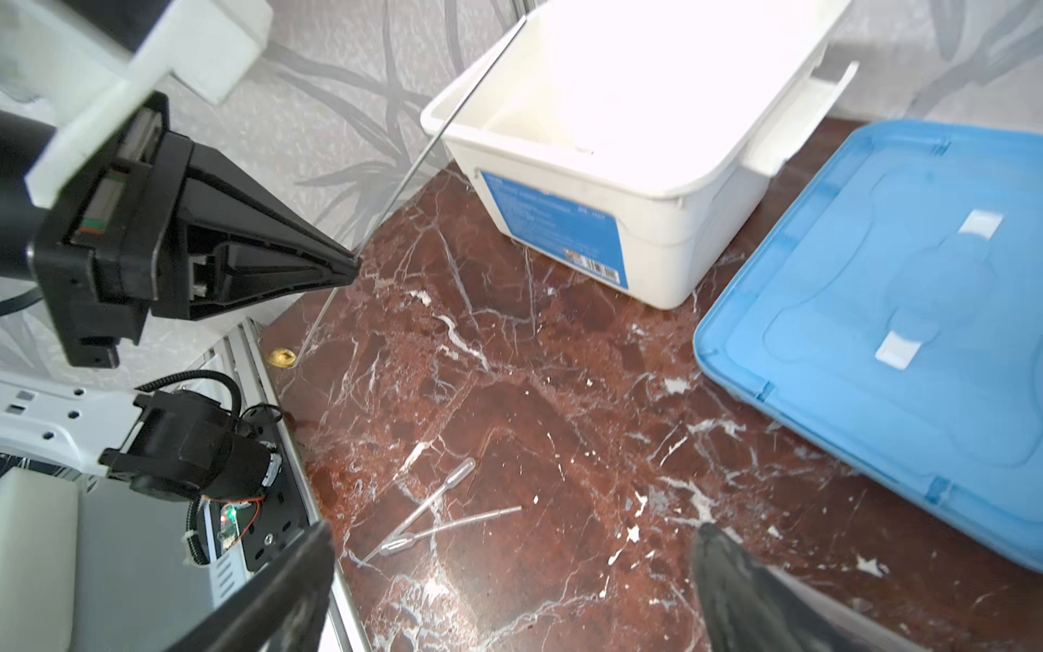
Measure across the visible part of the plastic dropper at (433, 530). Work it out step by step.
Physical size ≈ 12.3 cm
Edges: (378, 550), (496, 509)
Apparent size = √((496 - 378)² + (550 - 509)²) = 125 px
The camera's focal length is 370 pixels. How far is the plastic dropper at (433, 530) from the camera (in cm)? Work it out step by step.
Depth = focal length × physical size / apparent size = 370 × 12.3 / 125 = 36.4 cm
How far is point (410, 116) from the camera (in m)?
0.671
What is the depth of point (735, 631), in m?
0.078
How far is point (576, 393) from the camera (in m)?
0.364
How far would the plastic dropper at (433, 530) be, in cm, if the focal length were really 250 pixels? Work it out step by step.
Depth = focal length × physical size / apparent size = 250 × 12.3 / 125 = 24.6 cm
